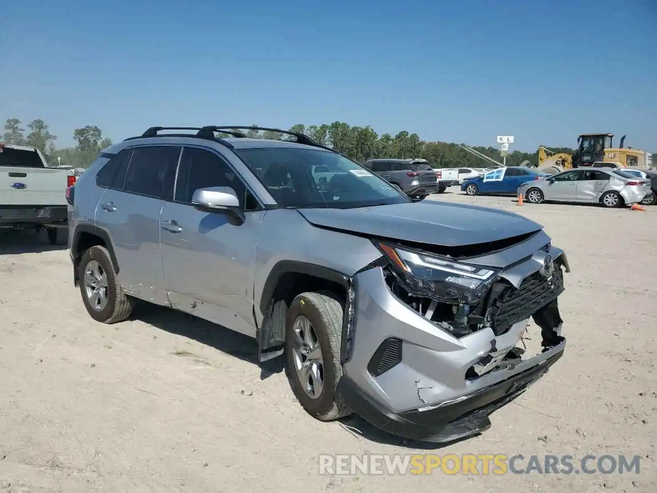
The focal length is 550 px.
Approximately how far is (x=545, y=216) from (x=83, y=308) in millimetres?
13334

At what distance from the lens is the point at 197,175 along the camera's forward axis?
459 centimetres

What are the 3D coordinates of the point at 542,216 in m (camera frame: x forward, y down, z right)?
(16.08, -0.88, 6.27)

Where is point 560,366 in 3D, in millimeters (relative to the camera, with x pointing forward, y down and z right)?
(4504, 982, 1899)

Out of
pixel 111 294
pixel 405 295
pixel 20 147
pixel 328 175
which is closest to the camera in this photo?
pixel 405 295

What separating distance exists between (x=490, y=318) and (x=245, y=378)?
2.12m

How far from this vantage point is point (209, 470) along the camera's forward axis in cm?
311

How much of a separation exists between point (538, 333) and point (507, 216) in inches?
71.6

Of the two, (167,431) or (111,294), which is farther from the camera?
(111,294)

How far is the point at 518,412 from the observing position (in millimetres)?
3758

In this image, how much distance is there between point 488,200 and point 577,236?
37.7 feet

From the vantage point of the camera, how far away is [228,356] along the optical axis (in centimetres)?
480

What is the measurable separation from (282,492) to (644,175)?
22747 millimetres

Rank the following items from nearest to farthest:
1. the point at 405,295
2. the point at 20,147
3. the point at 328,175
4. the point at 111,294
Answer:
1. the point at 405,295
2. the point at 328,175
3. the point at 111,294
4. the point at 20,147

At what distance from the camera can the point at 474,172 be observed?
120 ft

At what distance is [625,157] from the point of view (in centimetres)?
3300

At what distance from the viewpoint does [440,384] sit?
9.42 ft

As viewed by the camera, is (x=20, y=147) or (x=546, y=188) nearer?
(x=20, y=147)

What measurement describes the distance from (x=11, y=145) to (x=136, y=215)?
7.55m

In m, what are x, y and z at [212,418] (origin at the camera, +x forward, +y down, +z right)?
(3.70, 1.16, -0.78)

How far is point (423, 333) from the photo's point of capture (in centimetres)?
286

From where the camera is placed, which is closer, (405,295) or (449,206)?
(405,295)

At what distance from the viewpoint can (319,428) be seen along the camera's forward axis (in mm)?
3559
